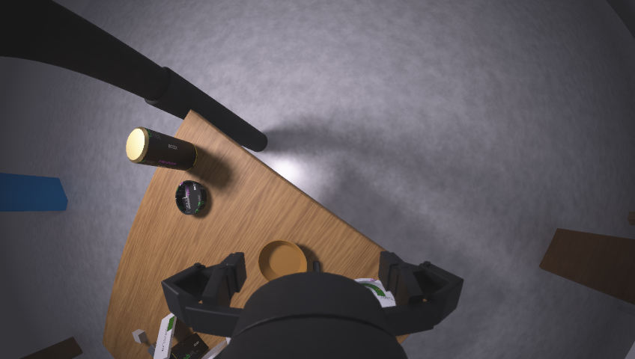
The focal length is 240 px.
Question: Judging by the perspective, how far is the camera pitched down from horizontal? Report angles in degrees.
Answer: 82 deg.

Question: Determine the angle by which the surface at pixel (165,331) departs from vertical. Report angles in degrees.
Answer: 33 deg.

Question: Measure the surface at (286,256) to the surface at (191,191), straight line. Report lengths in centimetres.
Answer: 20.6cm.

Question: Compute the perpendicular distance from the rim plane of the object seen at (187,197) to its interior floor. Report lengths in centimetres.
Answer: 1.5cm.

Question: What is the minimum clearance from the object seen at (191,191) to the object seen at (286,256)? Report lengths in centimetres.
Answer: 12.9cm.

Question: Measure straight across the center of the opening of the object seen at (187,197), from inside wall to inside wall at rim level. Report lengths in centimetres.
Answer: 5.6cm.

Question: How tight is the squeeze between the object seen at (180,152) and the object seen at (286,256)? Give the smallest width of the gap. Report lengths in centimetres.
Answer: 19.2cm.

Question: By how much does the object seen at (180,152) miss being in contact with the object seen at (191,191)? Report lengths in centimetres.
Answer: 2.0cm.

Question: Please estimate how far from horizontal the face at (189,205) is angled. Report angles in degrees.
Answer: 1 deg.

